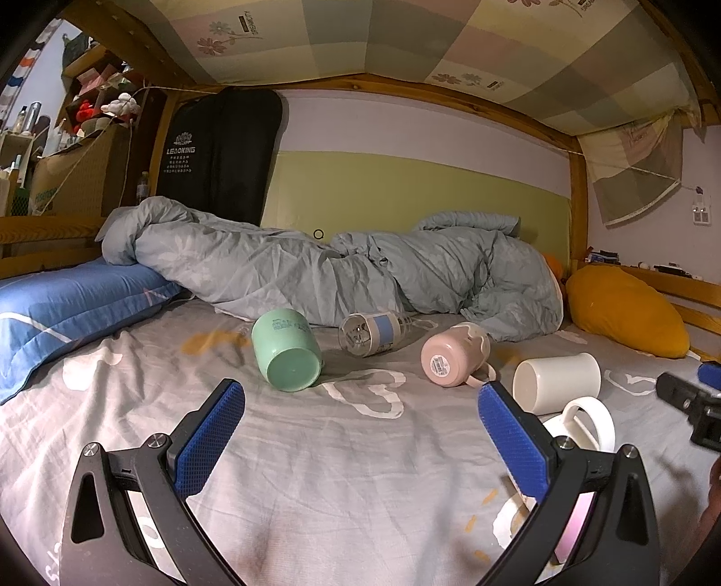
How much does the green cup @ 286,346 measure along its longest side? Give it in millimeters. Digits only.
115

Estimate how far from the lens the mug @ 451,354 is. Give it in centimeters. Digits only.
36.2

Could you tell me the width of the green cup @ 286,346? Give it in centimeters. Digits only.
8.0

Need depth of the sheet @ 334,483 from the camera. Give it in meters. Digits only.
0.185

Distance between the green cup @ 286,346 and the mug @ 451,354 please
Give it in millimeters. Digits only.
219

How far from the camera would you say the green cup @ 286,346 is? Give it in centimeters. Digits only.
31.9

